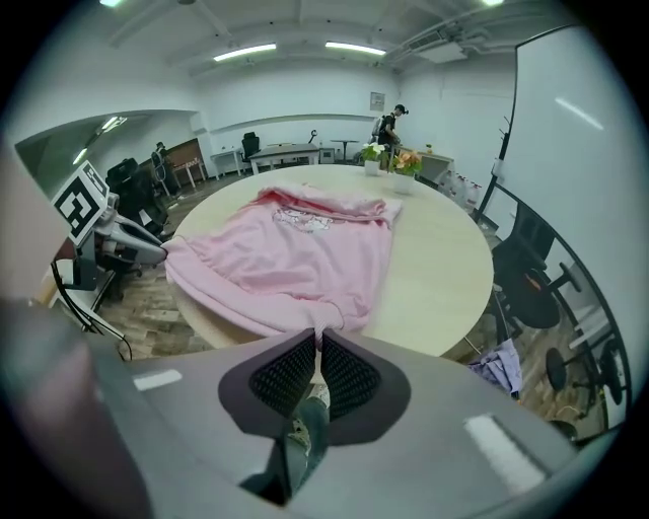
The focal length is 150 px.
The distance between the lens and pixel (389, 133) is 2.5 m.
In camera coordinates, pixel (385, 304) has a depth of 0.2 m.
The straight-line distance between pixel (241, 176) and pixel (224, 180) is 0.5 m.
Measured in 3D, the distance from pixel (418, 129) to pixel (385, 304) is 4.8 m.
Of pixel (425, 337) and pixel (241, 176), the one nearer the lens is pixel (425, 337).
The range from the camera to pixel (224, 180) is 3.6 m.
